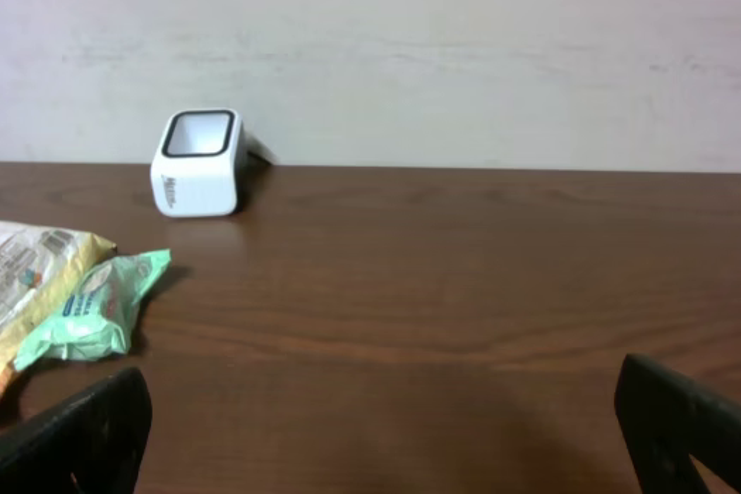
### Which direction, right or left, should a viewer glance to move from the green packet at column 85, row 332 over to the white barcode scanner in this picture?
right

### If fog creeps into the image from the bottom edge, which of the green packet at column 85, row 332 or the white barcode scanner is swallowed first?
the green packet

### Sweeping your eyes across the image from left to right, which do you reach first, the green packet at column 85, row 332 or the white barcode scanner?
the green packet

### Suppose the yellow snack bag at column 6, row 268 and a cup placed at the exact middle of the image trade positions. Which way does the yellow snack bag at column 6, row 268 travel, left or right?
right

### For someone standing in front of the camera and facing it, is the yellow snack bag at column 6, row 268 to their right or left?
right

